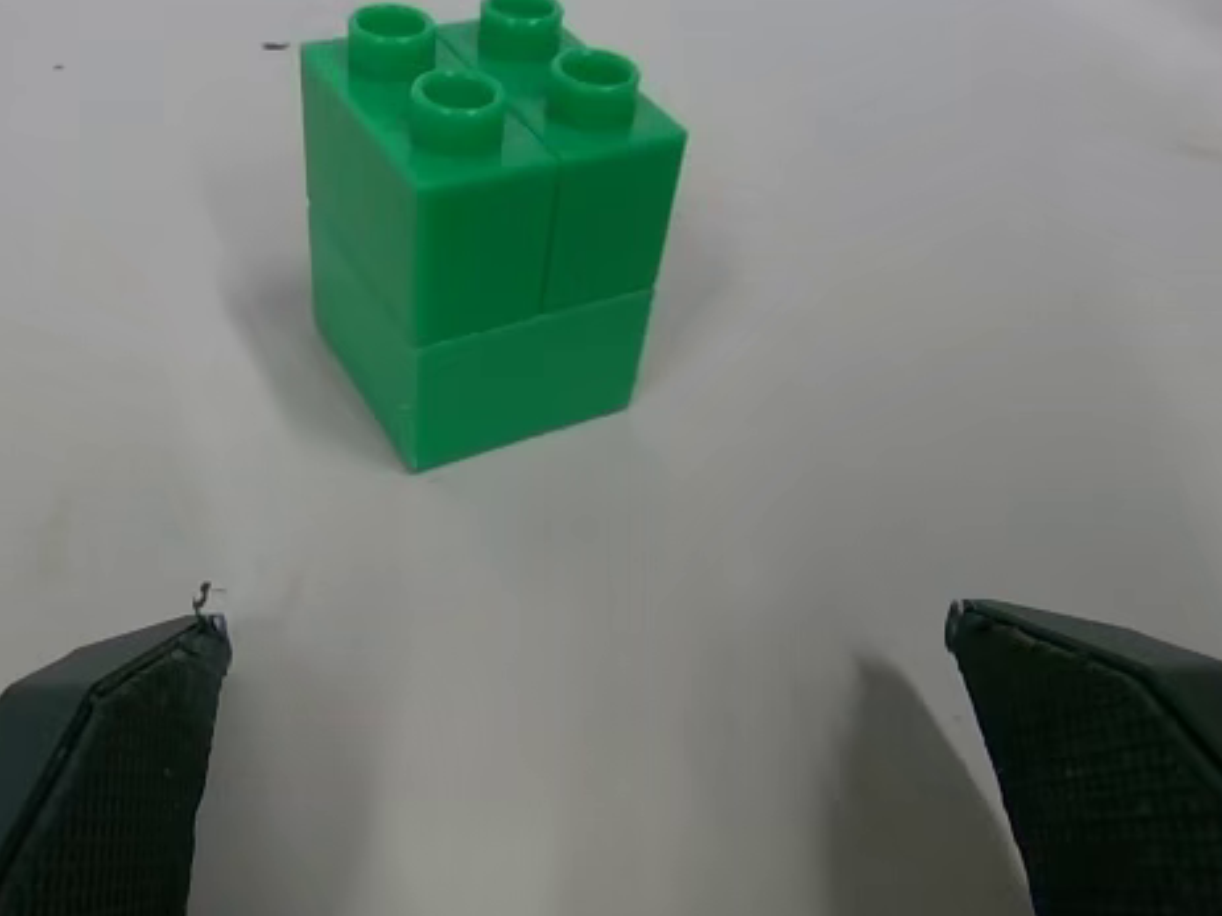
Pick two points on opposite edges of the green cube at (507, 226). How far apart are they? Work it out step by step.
Real size ≈ 4.1 cm
Opposite edges: (311, 238), (669, 217)
Size in the image = sqrt((669 - 311)^2 + (238 - 217)^2) = 359 px
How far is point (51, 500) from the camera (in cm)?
11.4
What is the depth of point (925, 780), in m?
0.103
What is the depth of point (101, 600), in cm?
10.8
